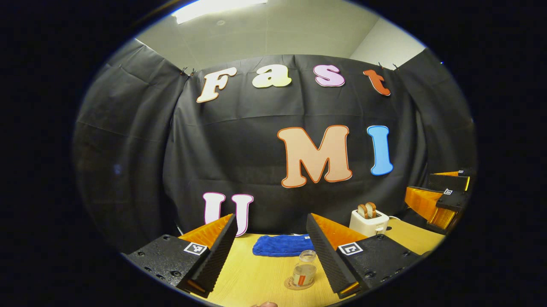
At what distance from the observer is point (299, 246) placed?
0.46 metres

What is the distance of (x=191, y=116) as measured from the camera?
788 millimetres

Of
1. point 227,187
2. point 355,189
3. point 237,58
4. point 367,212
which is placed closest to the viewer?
point 367,212

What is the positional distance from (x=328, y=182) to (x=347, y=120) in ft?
1.30

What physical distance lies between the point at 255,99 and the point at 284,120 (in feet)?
0.86

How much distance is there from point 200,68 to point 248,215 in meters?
1.63

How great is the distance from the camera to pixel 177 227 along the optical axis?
62.0 centimetres

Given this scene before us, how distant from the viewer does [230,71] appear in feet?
3.01

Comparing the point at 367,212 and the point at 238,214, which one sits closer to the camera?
the point at 367,212

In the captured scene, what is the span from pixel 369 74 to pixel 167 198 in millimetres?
1782

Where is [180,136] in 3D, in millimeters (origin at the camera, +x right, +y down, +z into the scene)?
(-616, -147, 751)

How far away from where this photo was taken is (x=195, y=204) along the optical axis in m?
0.68

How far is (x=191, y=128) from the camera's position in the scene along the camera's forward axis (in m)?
0.77

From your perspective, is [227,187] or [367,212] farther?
[227,187]

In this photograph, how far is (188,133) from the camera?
764 mm

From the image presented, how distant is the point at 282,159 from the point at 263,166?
10.6 cm

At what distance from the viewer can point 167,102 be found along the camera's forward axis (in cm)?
71.6

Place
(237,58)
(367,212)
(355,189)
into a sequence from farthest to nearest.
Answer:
(237,58) > (355,189) > (367,212)

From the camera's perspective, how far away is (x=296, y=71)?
83.2 centimetres

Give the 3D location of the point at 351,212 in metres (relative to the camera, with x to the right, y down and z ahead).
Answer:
(0.414, 0.342, 0.585)

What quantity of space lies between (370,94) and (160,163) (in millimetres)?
1482

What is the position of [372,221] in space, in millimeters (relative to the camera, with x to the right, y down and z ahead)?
(378, 289, 361)

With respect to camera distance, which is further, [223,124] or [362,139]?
[223,124]
